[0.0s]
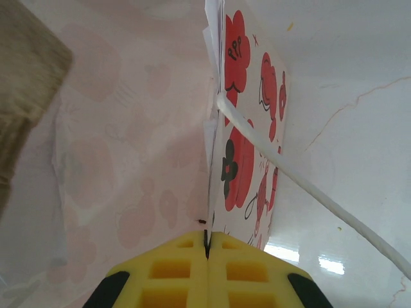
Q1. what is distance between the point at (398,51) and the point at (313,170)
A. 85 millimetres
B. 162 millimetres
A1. B

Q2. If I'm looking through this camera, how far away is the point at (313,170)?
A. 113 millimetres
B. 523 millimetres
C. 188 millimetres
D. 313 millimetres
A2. D

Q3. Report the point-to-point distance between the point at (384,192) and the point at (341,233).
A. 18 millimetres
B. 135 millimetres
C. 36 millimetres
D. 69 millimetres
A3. D

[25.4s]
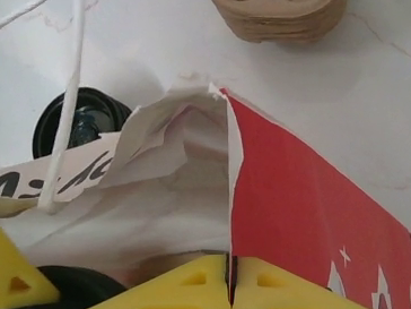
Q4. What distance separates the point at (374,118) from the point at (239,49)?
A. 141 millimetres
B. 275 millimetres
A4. A

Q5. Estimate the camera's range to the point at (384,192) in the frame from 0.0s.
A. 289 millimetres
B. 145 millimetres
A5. A

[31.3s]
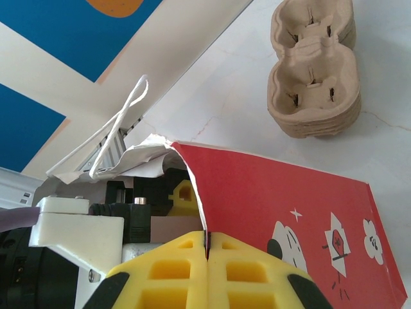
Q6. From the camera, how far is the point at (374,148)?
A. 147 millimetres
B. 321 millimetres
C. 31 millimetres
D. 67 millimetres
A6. B

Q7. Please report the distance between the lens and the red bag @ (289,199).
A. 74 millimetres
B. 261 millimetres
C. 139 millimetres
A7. C

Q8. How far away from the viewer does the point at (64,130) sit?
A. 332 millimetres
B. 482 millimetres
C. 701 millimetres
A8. C

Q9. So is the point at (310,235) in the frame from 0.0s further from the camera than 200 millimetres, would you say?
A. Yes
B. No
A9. A

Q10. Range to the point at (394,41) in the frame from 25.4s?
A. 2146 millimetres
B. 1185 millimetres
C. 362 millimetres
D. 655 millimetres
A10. C

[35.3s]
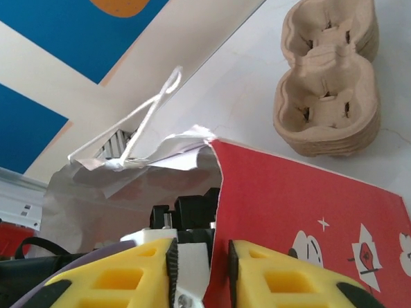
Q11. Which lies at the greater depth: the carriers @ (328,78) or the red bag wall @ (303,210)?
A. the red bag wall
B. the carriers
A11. B

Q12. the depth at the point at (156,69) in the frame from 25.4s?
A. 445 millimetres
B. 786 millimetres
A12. A

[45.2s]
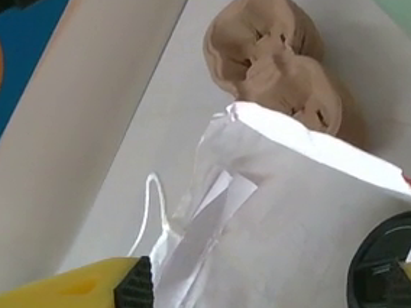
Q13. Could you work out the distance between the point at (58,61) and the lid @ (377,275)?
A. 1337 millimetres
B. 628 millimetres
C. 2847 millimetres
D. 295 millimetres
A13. B

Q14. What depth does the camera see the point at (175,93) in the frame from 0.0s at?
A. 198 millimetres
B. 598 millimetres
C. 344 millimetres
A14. C

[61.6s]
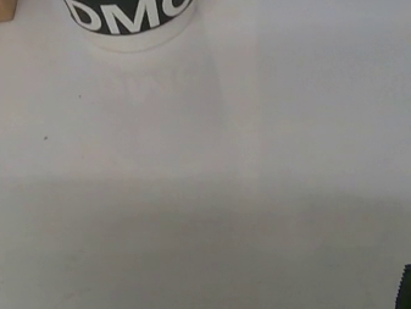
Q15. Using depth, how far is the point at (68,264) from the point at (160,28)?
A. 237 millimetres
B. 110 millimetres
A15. B

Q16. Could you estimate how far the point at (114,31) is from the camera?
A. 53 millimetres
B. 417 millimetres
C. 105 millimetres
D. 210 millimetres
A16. D

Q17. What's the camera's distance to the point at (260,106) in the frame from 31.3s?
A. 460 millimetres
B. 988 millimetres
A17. A

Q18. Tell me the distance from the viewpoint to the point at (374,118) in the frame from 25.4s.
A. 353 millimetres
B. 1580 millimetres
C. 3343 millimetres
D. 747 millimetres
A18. A

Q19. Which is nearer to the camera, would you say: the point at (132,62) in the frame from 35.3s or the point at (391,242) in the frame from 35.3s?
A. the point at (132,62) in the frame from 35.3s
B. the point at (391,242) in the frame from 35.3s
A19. B

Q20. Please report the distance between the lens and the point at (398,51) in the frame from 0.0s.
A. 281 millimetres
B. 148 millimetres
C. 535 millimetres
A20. A

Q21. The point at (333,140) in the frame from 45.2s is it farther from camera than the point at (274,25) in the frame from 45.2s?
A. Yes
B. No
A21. B

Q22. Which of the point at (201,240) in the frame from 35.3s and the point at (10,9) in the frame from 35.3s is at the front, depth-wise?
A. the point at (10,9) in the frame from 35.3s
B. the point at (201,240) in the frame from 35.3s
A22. B

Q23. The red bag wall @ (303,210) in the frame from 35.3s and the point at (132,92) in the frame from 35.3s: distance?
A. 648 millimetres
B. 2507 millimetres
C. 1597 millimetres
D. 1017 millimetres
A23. A

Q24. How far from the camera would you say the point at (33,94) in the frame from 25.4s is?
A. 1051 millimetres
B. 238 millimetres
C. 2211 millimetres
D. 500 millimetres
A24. D

